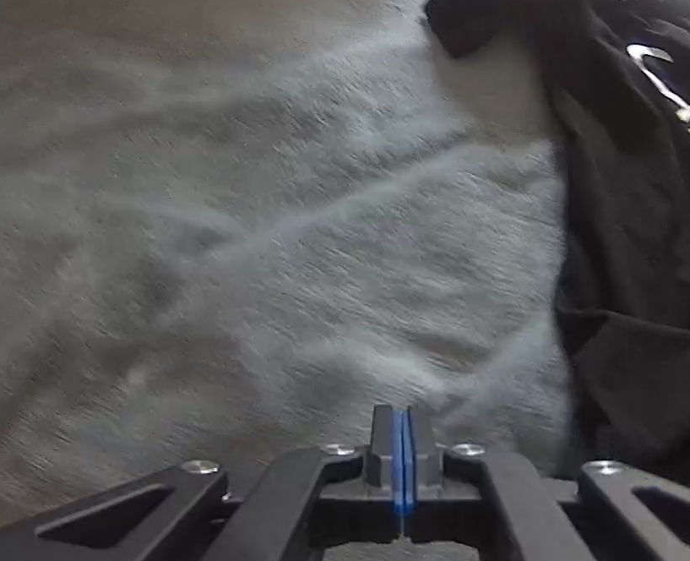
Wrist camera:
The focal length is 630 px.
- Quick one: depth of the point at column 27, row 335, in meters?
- ~0.267 m
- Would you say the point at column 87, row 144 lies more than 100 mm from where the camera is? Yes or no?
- yes
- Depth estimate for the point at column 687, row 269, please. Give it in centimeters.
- ~31.7 cm
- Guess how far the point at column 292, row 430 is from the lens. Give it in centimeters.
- ~26.6 cm
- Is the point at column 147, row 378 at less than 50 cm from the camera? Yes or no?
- yes
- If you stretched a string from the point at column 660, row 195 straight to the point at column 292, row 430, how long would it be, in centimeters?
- ~24.3 cm
